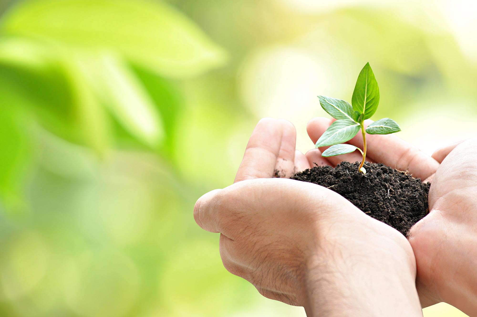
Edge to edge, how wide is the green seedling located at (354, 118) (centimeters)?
5.3
